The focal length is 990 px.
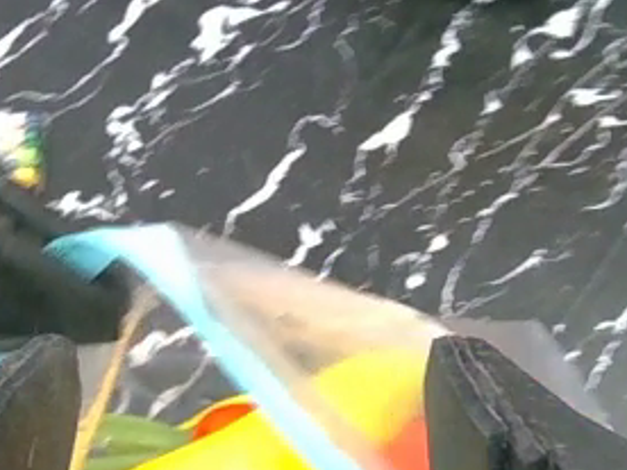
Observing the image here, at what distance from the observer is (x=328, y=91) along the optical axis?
1.710 ft

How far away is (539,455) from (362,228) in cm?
38.7

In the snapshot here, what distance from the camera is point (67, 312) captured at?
0.654 feet

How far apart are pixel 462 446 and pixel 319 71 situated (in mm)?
425

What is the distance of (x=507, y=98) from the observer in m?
0.500

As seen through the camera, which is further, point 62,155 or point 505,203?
point 62,155

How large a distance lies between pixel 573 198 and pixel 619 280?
1.83 inches

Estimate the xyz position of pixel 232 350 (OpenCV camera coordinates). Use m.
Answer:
(-0.016, 0.023, 0.192)

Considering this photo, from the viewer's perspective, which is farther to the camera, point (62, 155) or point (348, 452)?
point (62, 155)

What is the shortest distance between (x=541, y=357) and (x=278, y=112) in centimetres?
18.9

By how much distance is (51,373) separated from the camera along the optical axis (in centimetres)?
12.9

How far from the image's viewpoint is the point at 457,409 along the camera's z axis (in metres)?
0.121

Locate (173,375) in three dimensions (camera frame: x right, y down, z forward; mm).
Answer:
(-65, 66, 459)

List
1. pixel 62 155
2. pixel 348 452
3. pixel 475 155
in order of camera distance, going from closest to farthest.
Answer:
1. pixel 348 452
2. pixel 475 155
3. pixel 62 155

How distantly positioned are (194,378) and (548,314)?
0.164 meters

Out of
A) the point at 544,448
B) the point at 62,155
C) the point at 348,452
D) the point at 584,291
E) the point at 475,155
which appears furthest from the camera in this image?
the point at 62,155

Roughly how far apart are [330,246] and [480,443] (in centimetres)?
36.9

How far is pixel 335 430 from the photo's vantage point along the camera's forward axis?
0.631ft

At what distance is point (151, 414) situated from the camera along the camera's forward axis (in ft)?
1.480

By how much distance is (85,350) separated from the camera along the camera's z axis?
0.210 meters

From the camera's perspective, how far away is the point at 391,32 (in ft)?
1.748

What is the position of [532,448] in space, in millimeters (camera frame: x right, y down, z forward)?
(21, 21, 95)
